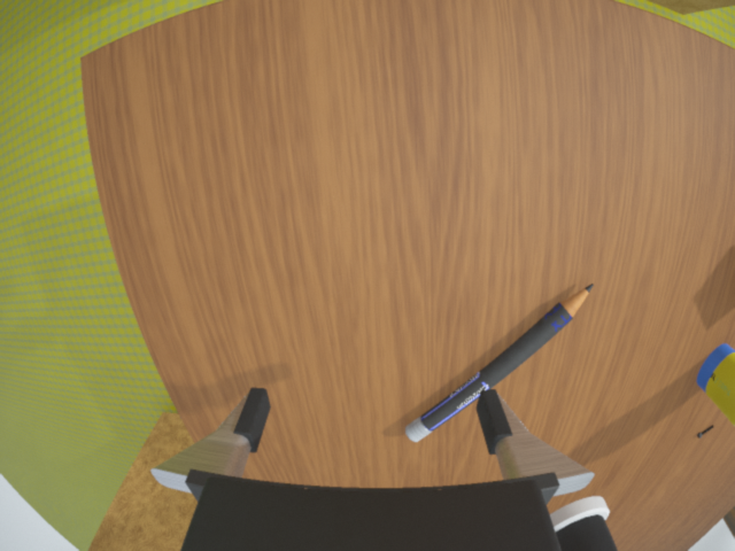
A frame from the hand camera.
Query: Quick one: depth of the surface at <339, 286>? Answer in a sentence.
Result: The surface at <339, 286> is at a depth of 18 cm.
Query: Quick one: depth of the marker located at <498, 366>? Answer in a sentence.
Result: The marker located at <498, 366> is at a depth of 19 cm.
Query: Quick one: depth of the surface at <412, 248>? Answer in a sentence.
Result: The surface at <412, 248> is at a depth of 17 cm.
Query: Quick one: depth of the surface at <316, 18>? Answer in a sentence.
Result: The surface at <316, 18> is at a depth of 13 cm.
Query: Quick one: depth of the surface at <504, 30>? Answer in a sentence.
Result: The surface at <504, 30> is at a depth of 13 cm.
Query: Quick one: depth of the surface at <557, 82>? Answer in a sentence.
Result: The surface at <557, 82> is at a depth of 14 cm.
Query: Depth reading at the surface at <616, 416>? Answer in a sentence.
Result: The depth of the surface at <616, 416> is 23 cm.
